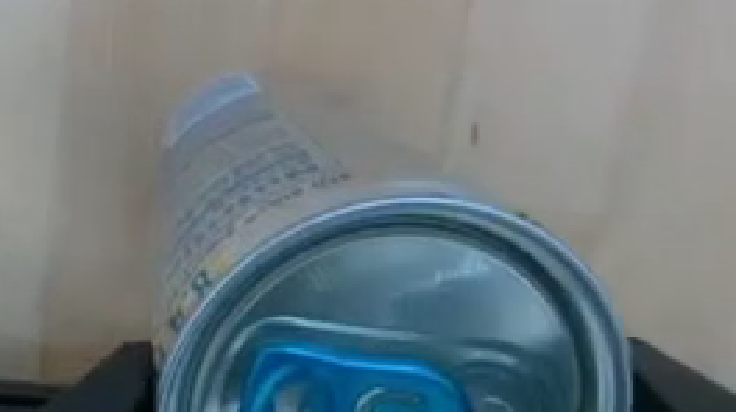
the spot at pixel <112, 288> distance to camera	21.9 cm
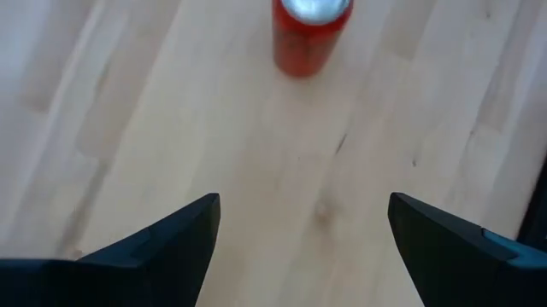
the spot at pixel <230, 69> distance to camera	32.3 cm
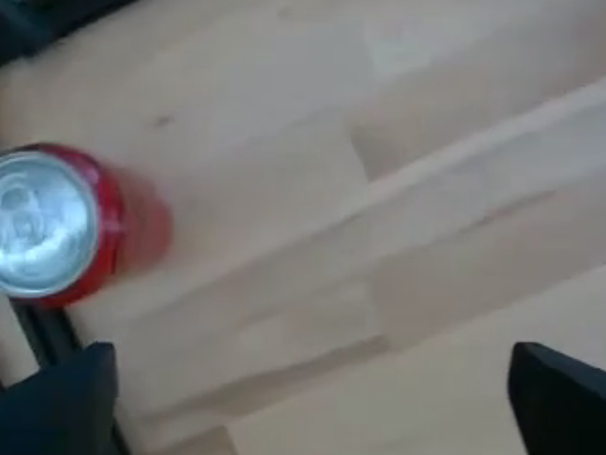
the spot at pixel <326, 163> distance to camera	34.1 cm
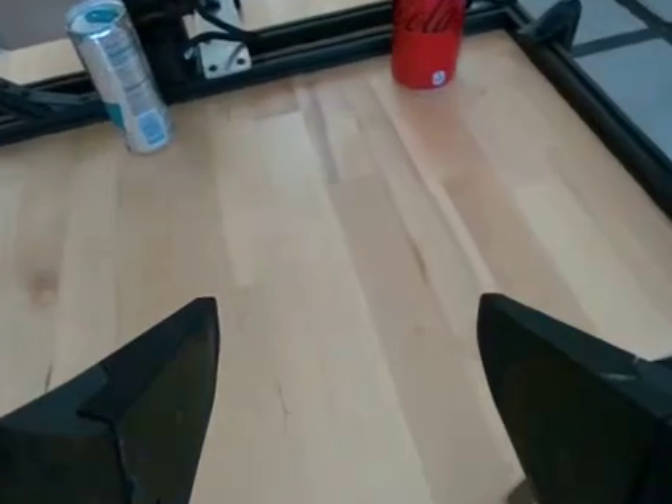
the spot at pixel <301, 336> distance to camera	36.4 cm
